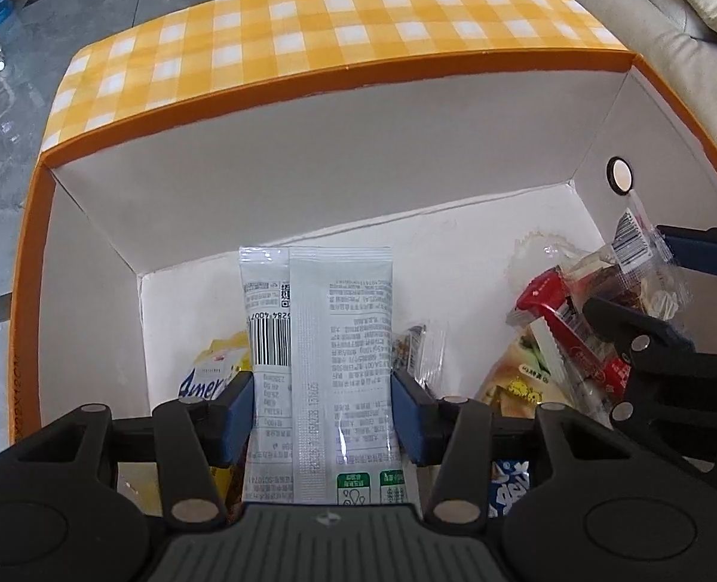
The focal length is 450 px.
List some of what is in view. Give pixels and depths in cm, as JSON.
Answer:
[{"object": "gingham-topped table", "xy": [337, 21], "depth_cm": 35.2}, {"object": "sachet", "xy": [325, 355], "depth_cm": 14.6}, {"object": "box", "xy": [266, 176], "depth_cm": 19.7}]

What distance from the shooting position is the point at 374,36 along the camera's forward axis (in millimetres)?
341

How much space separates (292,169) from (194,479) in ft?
0.517

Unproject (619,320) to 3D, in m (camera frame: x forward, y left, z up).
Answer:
(0.144, -0.096, -0.011)

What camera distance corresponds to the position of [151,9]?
109.8 cm

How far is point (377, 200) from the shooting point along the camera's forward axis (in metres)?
0.240

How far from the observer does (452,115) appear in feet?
0.629

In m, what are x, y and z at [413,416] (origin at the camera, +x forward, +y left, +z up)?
(0.116, -0.015, -0.034)

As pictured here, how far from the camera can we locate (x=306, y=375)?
144mm

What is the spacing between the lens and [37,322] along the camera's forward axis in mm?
126

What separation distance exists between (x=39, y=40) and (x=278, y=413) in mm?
1713

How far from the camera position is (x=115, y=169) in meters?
0.163

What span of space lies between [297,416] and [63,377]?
88mm

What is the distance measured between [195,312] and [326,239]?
8.4cm

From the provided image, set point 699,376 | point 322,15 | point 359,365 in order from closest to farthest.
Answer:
point 699,376 → point 359,365 → point 322,15

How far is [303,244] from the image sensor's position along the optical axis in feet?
0.820

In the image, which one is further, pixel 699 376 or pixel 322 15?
pixel 322 15

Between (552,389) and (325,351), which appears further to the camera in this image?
(552,389)
